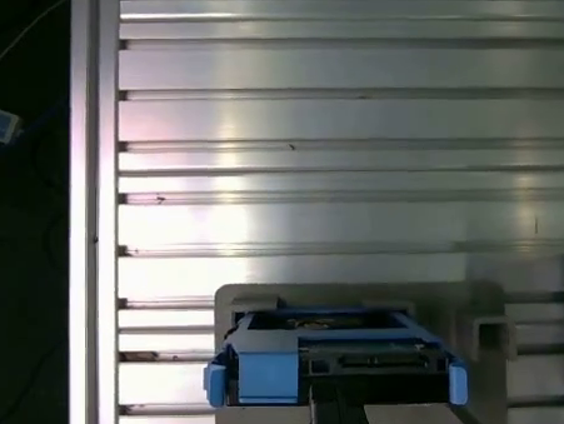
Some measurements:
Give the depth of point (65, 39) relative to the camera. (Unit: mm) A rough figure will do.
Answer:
1238 millimetres
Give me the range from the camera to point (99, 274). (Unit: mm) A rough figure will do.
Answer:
381 millimetres
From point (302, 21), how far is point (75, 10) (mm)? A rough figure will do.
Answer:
175 millimetres
